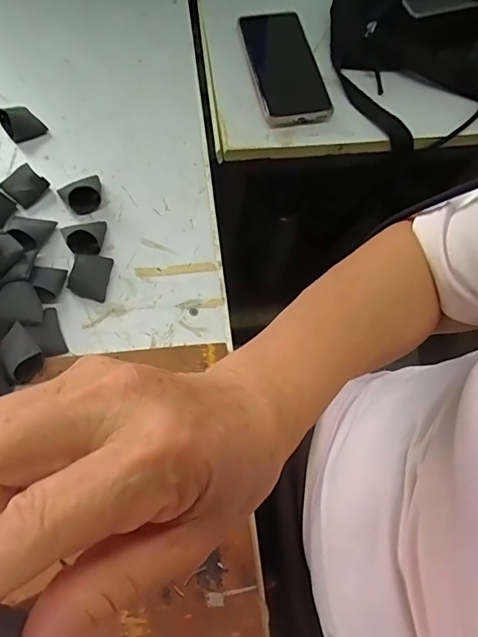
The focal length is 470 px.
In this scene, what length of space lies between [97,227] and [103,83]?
0.193 metres

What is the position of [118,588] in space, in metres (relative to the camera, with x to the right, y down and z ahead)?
(-0.034, 0.076, 0.129)

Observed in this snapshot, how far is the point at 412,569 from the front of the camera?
0.925 feet

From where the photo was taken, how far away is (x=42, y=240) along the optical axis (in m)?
0.435

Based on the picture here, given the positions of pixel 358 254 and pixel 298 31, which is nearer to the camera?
pixel 358 254

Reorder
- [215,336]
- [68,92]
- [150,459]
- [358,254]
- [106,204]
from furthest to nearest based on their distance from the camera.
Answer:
[68,92]
[106,204]
[215,336]
[358,254]
[150,459]

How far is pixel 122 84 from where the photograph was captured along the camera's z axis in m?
0.521

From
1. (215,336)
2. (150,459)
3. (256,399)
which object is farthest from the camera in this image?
(215,336)

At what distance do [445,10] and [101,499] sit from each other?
1.939 ft

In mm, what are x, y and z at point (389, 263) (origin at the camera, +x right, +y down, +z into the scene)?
(87, -32, 274)

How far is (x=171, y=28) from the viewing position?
55.8 centimetres

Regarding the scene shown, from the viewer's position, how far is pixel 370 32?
509 mm

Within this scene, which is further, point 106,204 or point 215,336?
point 106,204

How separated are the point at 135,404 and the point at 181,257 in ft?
1.085

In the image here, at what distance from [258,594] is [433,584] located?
128 mm

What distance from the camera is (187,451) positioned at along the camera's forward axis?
0.394 feet

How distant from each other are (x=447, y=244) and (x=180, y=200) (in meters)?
0.278

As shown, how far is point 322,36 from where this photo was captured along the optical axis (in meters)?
0.548

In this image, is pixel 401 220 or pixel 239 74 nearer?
pixel 401 220

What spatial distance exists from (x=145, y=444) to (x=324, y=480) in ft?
0.928

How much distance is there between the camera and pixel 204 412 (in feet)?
0.457

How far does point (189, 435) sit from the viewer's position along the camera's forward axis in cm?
12.3

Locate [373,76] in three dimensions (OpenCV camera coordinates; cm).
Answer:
(14.8, -26.8, 53.1)
